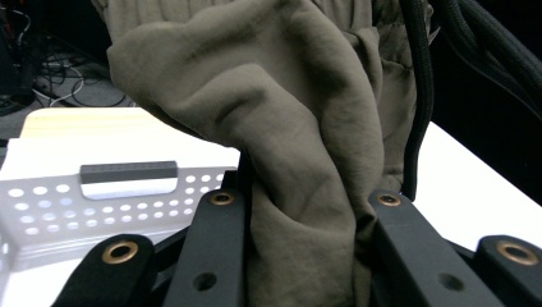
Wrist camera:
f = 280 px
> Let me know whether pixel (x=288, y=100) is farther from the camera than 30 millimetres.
Yes
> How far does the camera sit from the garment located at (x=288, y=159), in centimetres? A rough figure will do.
7
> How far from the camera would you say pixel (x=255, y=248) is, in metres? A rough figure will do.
0.07
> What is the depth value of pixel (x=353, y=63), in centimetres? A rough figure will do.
7
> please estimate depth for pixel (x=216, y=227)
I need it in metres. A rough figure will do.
0.06
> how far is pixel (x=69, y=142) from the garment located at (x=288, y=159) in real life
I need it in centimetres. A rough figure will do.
38
